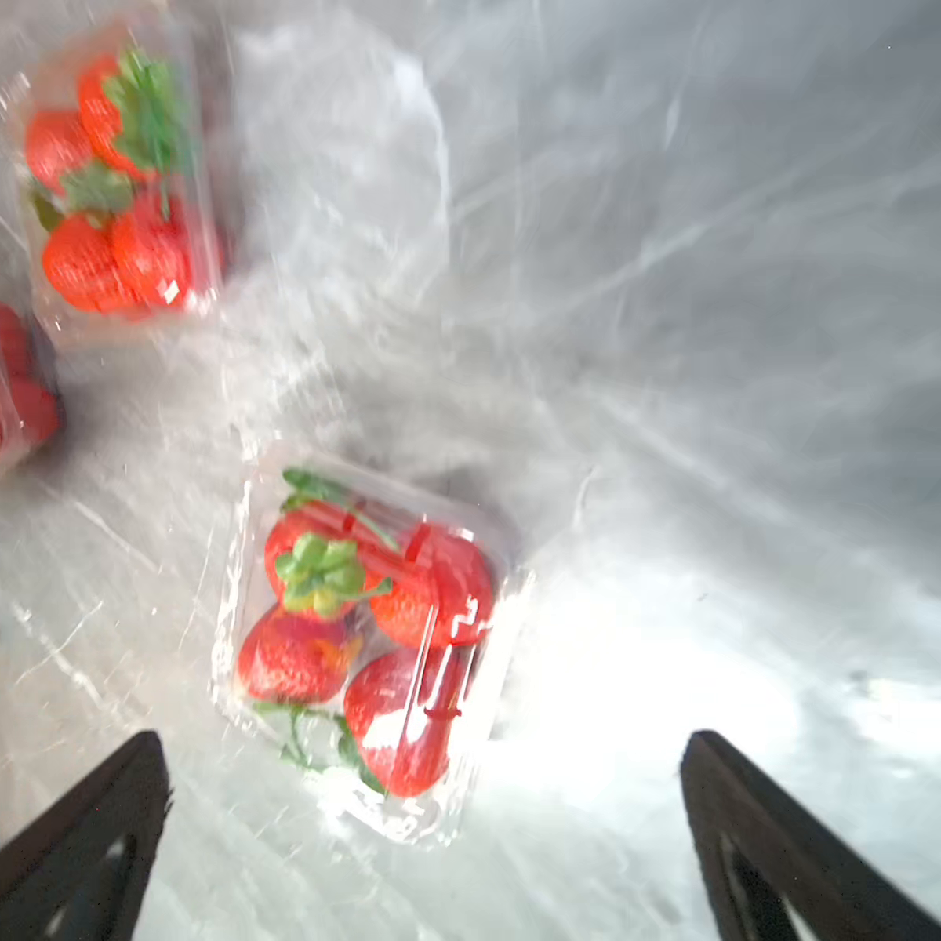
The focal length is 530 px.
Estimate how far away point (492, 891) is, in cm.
19.3
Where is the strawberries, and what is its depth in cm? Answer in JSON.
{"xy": [299, 650], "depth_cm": 17.9}
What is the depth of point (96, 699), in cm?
31.2
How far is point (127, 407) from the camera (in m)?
0.26
